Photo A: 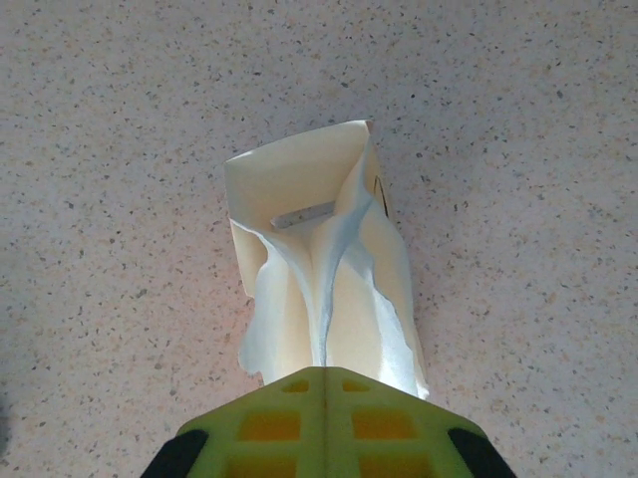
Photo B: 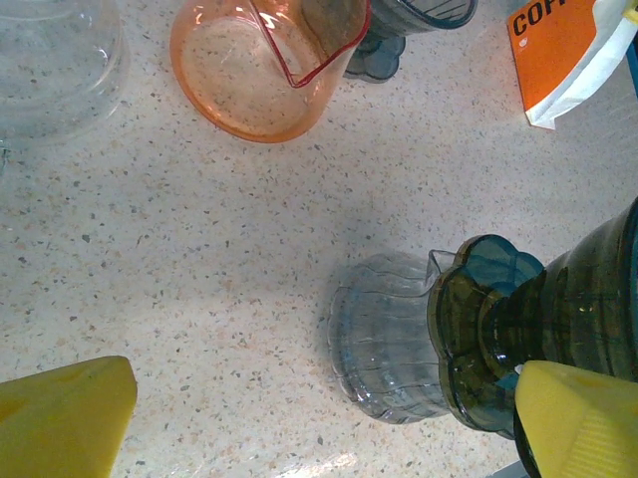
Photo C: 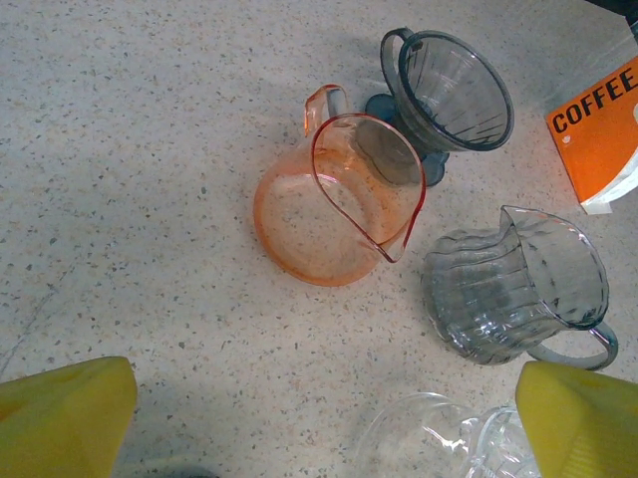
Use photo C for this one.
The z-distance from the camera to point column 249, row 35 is 13 inches.
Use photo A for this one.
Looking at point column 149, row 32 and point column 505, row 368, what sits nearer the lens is point column 505, row 368.
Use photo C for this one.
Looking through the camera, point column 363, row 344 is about 11 inches away.
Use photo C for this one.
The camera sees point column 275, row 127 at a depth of 12 inches.
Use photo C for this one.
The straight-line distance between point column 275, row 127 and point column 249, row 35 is 4 inches.
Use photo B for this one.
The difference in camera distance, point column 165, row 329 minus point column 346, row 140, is -3 inches.
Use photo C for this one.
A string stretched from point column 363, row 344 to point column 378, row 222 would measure 4 inches.
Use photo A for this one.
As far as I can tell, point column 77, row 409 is 9 inches from the camera.
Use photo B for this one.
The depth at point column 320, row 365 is 10 inches.
